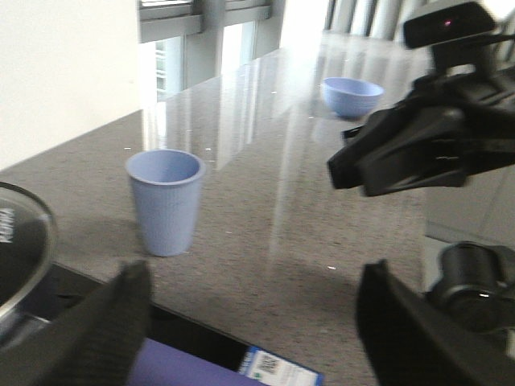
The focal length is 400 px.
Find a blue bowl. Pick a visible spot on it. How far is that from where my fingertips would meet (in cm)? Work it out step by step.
Where the fingertips would meet: at (256, 289), depth ~ 11.6 cm
Blue bowl: at (352, 96), depth ~ 93.2 cm
Forward = object depth - fingertip depth = 93.2 - 11.6 = 81.6 cm
Right of the fingertips ~ 22.1 cm
Down from the fingertips ~ -22.3 cm
Straight-line distance = sqrt(forward**2 + right**2 + down**2) = sqrt(81.6**2 + 22.1**2 + (-22.3)**2) = 87.4 cm
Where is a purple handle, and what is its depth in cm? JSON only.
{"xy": [186, 372], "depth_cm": 26.5}
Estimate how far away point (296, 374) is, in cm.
35.2
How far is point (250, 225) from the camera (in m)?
0.546
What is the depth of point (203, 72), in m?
1.836
